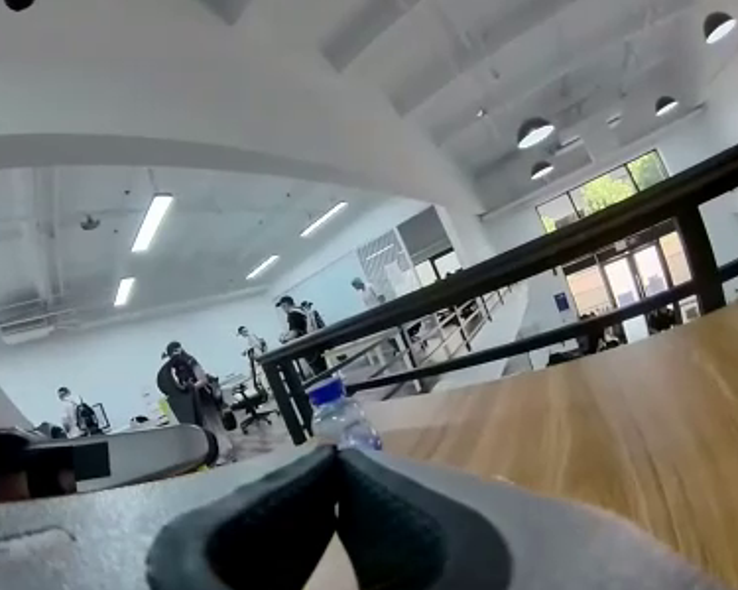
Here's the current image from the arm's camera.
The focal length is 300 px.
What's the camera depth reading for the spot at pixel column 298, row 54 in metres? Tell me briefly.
Roughly 2.58 meters from the viewpoint.
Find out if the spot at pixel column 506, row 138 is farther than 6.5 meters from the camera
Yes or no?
No
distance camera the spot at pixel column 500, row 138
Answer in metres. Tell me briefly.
Maybe 5.00 meters.
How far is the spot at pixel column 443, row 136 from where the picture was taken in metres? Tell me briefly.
Depth: 4.73 meters.
